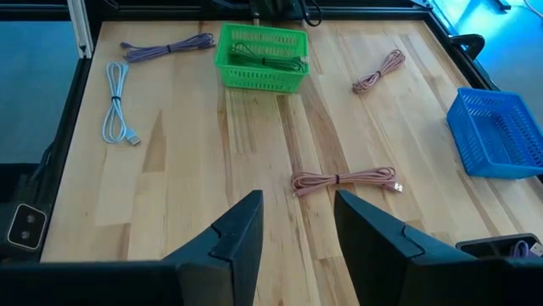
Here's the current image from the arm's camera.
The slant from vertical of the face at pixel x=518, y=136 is 16°.
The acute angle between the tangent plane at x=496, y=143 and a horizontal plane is 2°.
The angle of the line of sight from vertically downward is 32°.
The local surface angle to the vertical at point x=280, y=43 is 15°.
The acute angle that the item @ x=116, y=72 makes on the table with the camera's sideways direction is 70°.
